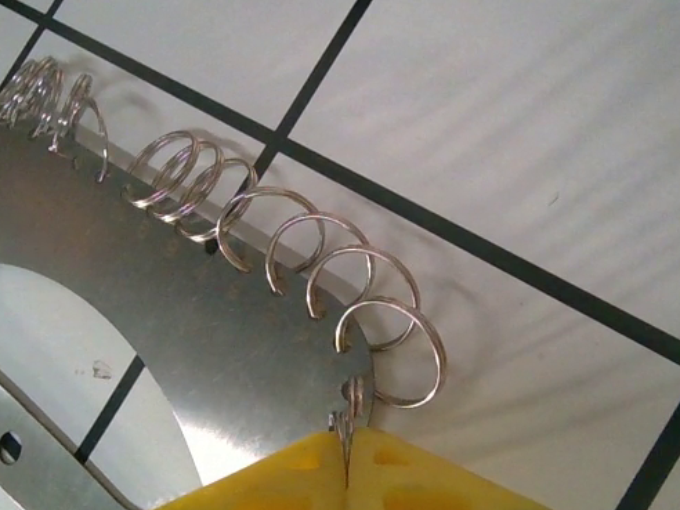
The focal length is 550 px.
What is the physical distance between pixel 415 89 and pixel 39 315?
112mm

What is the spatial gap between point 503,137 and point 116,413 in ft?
0.353

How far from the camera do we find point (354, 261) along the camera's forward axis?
0.117 meters

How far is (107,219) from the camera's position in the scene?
139 millimetres

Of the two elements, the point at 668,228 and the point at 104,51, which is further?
the point at 104,51

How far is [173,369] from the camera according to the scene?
12.3 cm

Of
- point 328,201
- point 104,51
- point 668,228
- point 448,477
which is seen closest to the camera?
point 448,477

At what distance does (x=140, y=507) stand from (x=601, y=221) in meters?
0.115

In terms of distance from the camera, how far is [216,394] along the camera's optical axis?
0.389 ft

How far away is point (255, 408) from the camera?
0.115 m

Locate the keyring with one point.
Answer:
(156, 292)

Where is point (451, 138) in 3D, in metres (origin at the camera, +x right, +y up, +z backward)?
(0.024, 0.025, -0.117)

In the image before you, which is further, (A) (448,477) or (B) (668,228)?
(B) (668,228)

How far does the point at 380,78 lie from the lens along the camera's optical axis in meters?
0.127

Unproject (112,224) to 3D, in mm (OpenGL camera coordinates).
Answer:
(-58, 8, -138)

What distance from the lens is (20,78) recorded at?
0.543 feet

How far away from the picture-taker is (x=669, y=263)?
0.321 ft

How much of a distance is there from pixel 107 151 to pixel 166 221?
33mm
